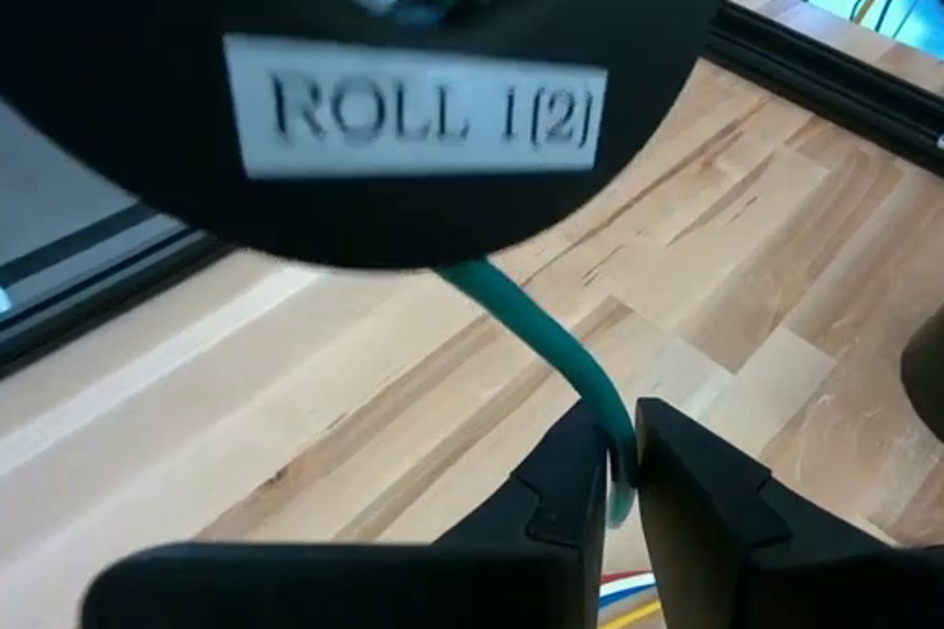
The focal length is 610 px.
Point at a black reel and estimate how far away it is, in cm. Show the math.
Pixel: (362, 139)
Endpoints: (38, 128), (654, 128)
Apparent size = 654 − 38 = 616 px
True size ≈ 5.2 cm
Distance = focal length × true size / apparent size = 610 × 5.2 / 616 = 5.1 cm
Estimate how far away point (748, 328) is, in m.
0.366
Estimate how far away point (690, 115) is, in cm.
49.7
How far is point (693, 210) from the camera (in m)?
0.426
